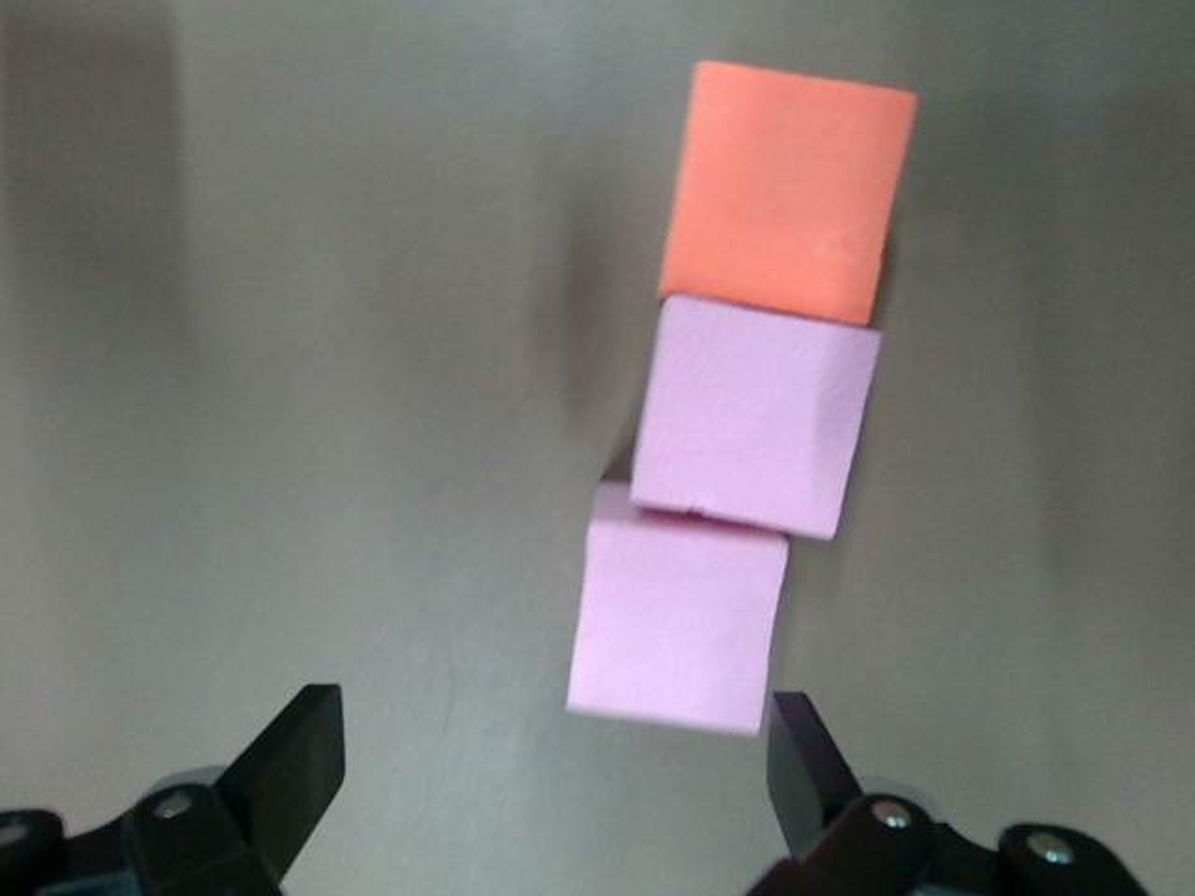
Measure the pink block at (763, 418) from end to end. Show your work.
Actual size ≈ 5.9 cm
Edge pixels: (647, 398), (858, 436)
Size in pixels = √((858 − 647)² + (436 − 398)²) = 214 px
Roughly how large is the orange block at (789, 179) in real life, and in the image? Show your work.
Actual size ≈ 6.0 cm
Edge pixels: (768, 309), (807, 77)
Size in pixels = √((807 − 768)² + (309 − 77)²) = 235 px
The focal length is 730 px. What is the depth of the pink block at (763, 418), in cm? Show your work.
Depth = focal length × actual size / size in pixels = 730 × 5.9 / 214 = 20.1 cm
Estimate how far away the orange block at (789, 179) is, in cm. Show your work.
Depth = focal length × actual size / size in pixels = 730 × 6.0 / 235 = 18.6 cm
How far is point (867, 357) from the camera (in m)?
0.196
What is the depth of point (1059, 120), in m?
0.239
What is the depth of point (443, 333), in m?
0.263
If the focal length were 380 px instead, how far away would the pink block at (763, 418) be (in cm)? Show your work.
Depth = focal length × actual size / size in pixels = 380 × 5.9 / 214 = 10.5 cm
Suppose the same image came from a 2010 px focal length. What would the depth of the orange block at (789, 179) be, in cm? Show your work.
Depth = focal length × actual size / size in pixels = 2010 × 6.0 / 235 = 51.3 cm
